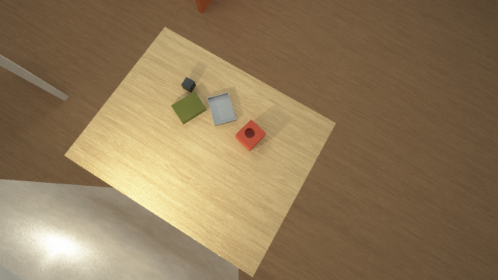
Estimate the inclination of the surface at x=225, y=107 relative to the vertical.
90°
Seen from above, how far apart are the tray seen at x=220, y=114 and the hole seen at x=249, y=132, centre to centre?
14.2 centimetres
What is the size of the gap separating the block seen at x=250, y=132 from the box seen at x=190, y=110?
14.9 centimetres
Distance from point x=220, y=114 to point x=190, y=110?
10.9 centimetres
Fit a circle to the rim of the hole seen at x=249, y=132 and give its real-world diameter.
3.6 centimetres
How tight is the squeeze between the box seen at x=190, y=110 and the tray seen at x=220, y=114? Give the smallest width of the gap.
1.3 centimetres
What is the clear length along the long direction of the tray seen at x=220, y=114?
10.5 centimetres
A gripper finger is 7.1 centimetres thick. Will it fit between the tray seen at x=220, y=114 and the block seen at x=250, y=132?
no
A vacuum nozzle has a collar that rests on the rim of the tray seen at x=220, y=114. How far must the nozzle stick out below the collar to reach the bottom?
1.3 centimetres
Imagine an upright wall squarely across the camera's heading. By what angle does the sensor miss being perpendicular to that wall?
13°
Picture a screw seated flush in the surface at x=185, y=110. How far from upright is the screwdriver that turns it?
0°
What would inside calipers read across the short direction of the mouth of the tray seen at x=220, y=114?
7.7 centimetres
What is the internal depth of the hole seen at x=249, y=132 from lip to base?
2.7 centimetres
